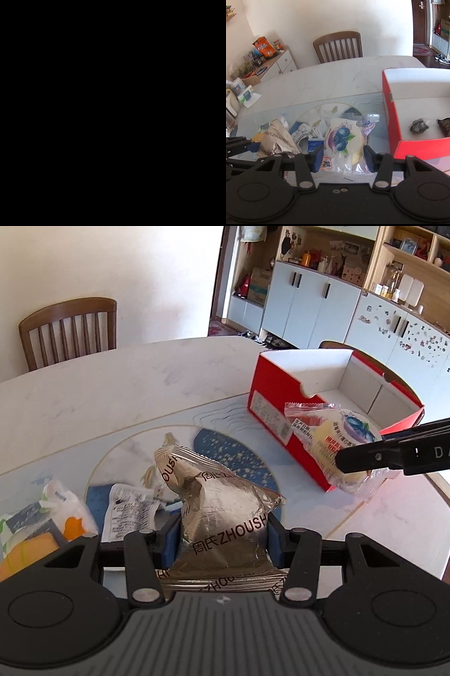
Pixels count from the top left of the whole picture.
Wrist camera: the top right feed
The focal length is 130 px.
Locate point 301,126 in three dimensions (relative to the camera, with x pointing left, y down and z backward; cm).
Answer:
(11.2, 4.5, -38.3)

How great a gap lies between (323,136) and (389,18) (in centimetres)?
120.9

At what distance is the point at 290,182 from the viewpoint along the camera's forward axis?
0.899 feet

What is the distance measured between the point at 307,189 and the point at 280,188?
14 mm

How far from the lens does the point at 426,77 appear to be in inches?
11.48

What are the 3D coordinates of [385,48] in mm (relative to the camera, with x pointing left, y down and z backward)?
(-472, -661, -1132)

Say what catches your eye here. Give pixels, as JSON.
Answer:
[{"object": "clear-wrapped blueberry pastry", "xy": [343, 138]}, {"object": "red cardboard box", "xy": [392, 120]}]

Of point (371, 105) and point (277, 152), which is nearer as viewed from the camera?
point (277, 152)

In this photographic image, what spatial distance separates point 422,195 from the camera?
0.039 m

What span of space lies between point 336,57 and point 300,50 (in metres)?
0.393

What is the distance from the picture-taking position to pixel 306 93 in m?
0.511

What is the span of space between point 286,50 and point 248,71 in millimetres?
437

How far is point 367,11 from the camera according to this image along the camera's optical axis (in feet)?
2.891

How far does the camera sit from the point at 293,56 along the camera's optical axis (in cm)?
126.2

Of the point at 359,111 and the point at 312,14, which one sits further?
the point at 312,14

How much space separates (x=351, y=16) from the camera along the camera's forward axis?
929 mm

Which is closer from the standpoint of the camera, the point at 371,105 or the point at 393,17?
the point at 371,105

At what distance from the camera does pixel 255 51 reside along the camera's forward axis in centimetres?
102.9
